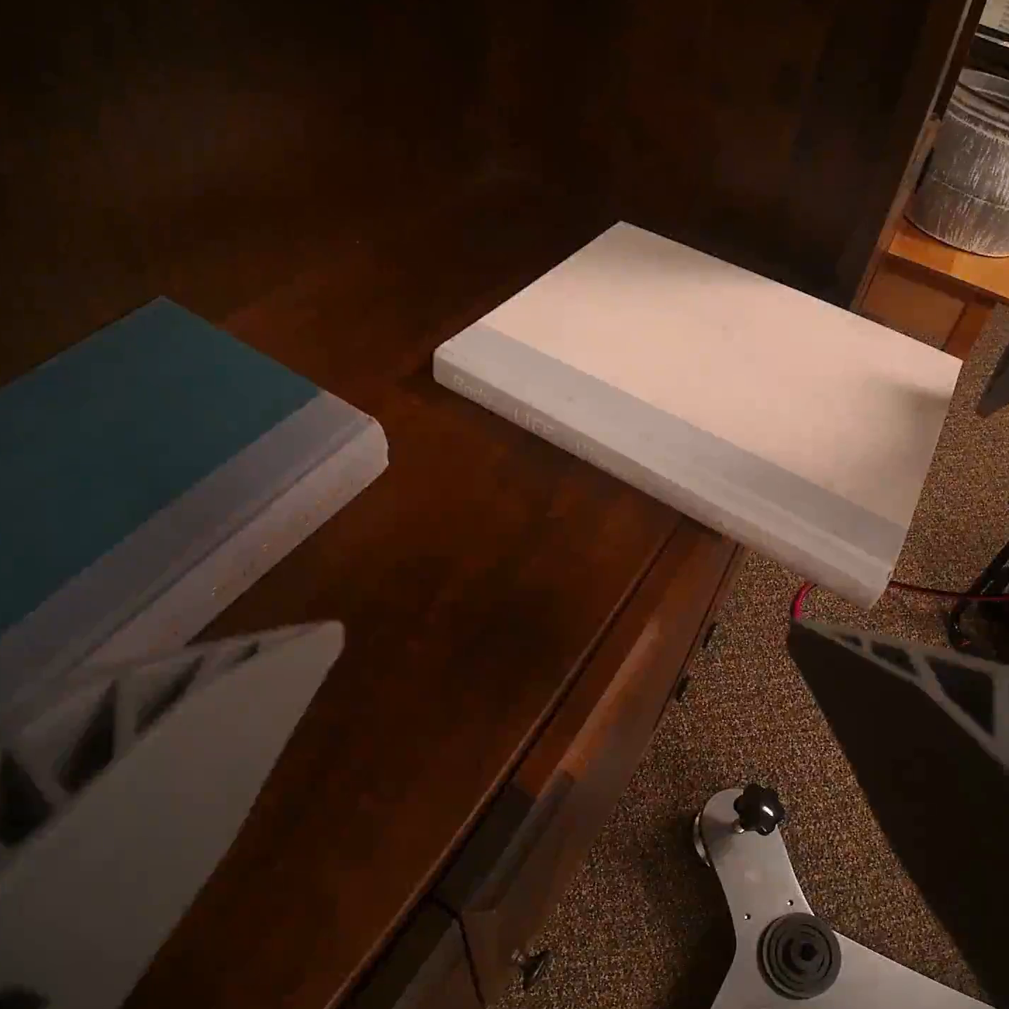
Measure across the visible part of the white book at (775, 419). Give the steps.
Real size ≈ 23.6 cm
Edge pixels: (509, 299), (921, 486)
Apparent size = √((921 - 509)² + (486 - 299)²) = 452 px
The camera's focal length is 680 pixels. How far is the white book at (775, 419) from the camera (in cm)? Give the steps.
Distance = focal length × real size / apparent size = 680 × 23.6 / 452 = 35.5 cm
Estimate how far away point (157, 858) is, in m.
0.068
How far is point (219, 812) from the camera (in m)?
0.079
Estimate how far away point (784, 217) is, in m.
0.451
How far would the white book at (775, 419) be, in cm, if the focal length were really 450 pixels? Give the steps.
Distance = focal length × real size / apparent size = 450 × 23.6 / 452 = 23.5 cm
